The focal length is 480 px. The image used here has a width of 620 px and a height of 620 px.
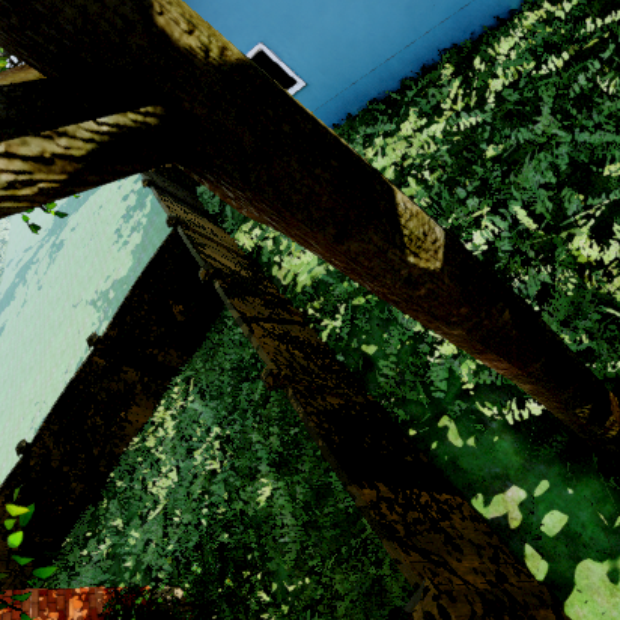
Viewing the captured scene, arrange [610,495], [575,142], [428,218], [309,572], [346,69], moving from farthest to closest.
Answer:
1. [346,69]
2. [309,572]
3. [575,142]
4. [610,495]
5. [428,218]

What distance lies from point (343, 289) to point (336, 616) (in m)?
5.52

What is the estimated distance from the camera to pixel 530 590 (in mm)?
5035

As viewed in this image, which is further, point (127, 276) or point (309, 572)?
point (127, 276)

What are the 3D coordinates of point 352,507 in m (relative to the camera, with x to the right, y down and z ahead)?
(0.72, 3.06, 7.68)

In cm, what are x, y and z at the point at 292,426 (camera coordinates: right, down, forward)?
(-26, 219, 944)

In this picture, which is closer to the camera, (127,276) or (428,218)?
(428,218)

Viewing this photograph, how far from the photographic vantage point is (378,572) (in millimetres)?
6851

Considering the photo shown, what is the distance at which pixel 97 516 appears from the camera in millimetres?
14069

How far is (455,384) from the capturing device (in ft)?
23.8

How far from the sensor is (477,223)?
26.6 ft

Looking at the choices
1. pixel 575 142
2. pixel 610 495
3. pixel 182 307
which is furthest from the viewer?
pixel 182 307

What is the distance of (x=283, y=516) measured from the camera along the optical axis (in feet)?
28.4

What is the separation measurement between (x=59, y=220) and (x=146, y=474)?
2638cm

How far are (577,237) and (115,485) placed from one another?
1287 centimetres

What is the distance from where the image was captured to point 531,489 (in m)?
5.89

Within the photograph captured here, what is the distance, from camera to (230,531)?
979 centimetres

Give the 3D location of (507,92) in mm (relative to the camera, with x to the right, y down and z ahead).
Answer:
(3743, -4112, 8428)

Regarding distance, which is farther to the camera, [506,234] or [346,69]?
[346,69]

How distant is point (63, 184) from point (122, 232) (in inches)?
913

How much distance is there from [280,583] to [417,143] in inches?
347

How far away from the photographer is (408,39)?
33.1 ft

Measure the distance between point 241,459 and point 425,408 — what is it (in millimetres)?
4300
